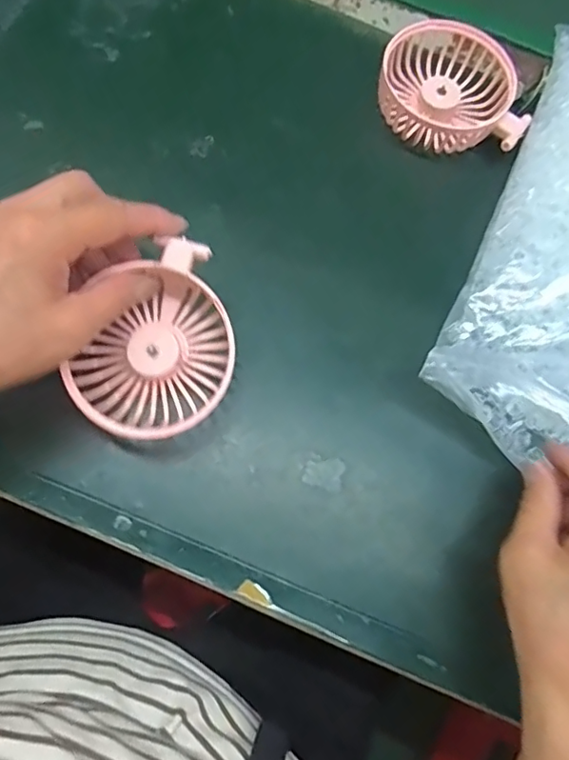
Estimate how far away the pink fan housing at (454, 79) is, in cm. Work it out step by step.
Edge pixels: (382, 116), (530, 116)
Actual size ~ 10.1 cm
Size in pixels = 530 - 382 = 148 px
Focal length ~ 550 px
Depth = focal length * actual size / size in pixels = 550 * 10.1 / 148 = 37.5 cm
